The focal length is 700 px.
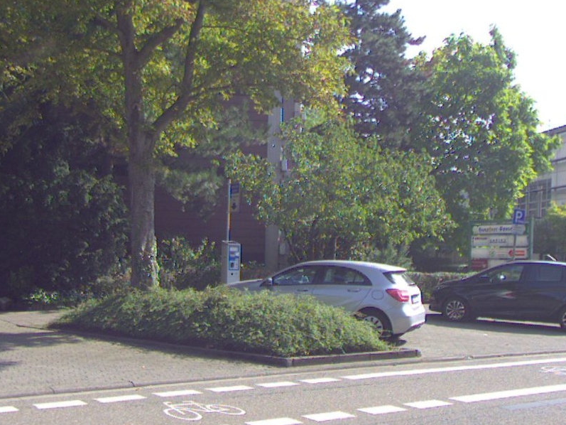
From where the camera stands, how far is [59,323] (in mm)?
12115

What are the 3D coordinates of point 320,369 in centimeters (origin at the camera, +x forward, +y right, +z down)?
(968, 50, 208)

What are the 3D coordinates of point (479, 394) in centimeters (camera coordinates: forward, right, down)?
(806, 215, 196)

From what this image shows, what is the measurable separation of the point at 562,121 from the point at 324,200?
40.6 m

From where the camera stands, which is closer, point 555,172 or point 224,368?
point 224,368

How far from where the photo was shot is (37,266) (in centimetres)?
1588

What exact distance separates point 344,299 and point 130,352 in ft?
14.5

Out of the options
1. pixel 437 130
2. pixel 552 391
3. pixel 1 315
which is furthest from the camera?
pixel 437 130

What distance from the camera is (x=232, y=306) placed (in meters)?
10.9

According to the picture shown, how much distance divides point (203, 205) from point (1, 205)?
272 inches

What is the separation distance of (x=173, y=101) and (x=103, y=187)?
3.33 metres

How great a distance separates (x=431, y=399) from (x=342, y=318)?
3380 mm

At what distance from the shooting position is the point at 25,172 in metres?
14.7

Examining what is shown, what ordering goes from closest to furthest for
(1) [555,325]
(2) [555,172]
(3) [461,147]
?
(1) [555,325]
(3) [461,147]
(2) [555,172]

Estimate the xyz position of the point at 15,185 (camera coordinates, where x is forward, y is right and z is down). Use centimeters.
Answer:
(1456, -577, -57)

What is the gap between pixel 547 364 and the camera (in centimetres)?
1073

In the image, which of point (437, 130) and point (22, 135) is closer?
point (22, 135)

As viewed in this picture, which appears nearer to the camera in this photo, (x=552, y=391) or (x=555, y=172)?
(x=552, y=391)

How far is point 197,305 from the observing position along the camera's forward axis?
1106cm

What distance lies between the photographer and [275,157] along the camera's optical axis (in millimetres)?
24390

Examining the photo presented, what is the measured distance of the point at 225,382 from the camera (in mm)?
8191

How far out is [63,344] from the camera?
1023 centimetres

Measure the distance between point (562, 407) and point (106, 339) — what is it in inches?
264
